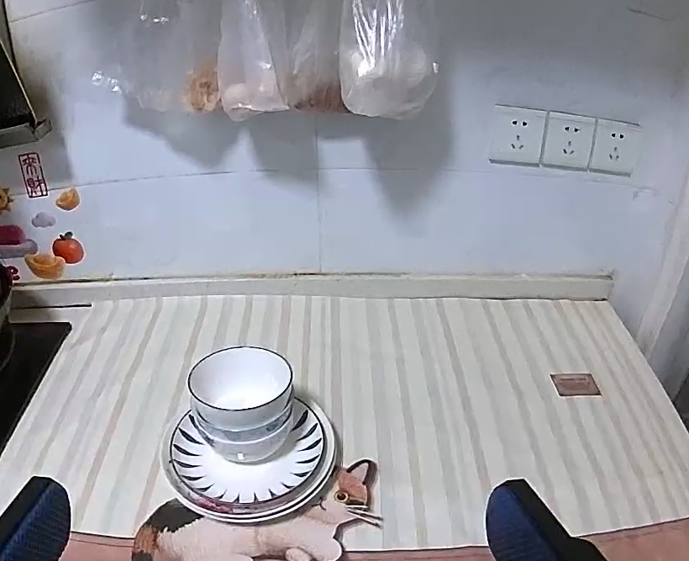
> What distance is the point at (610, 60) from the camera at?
Approximately 690 mm.
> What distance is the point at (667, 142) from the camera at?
Approximately 760 mm.
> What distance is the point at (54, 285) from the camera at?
Approximately 872 mm.
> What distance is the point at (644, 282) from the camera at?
Approximately 883 mm.
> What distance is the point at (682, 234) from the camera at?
Approximately 724 mm.
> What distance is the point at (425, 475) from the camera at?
Approximately 598 mm.
